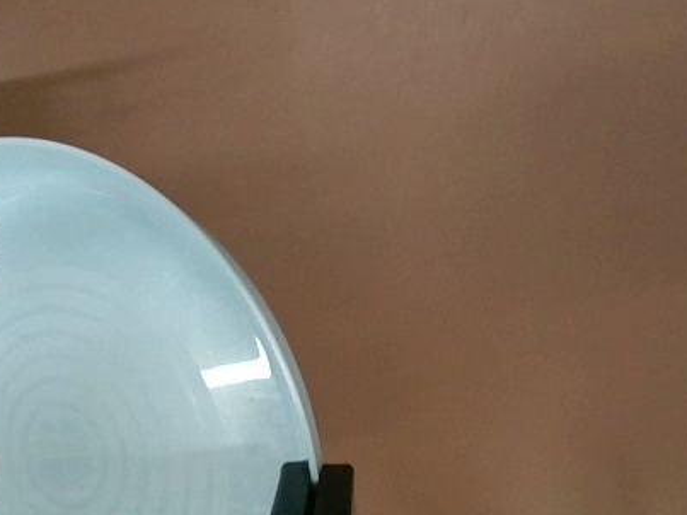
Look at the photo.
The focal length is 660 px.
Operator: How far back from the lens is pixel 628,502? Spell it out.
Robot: Sixty-eight centimetres.
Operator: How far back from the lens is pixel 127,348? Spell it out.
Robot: Eighteen centimetres.
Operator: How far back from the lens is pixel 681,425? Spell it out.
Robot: Sixty-six centimetres.
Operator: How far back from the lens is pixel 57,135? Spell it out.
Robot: Fifty-seven centimetres.
